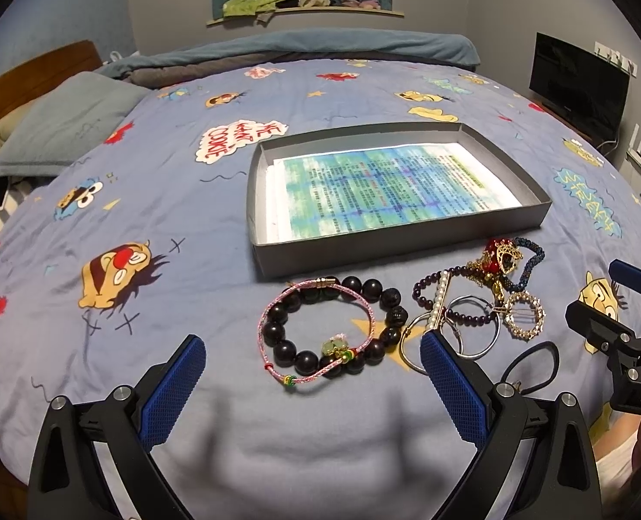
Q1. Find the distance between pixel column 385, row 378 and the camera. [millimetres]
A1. ~154 mm

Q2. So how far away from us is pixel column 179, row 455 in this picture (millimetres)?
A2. ~116 mm

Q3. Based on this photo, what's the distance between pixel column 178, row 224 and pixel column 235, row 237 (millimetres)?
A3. ~78 mm

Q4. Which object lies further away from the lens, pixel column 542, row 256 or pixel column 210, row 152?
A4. pixel column 210, row 152

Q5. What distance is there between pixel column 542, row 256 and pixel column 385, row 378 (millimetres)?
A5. ~187 mm

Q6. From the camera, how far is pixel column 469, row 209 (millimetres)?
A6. ~240 mm

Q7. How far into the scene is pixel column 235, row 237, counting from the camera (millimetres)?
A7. ~240 mm

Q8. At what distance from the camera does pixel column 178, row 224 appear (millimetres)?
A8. ~258 mm

